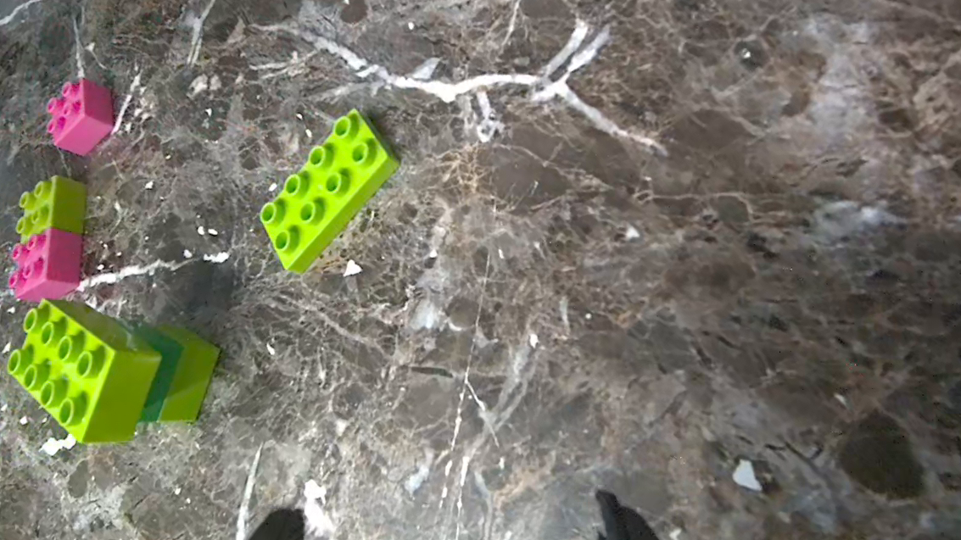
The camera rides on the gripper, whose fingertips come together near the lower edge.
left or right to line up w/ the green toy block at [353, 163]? Left.
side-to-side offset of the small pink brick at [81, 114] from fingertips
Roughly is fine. Left: 224 mm.
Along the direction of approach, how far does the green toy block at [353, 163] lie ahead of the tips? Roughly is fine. 152 mm.
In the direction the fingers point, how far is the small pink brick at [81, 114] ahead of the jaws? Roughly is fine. 269 mm.
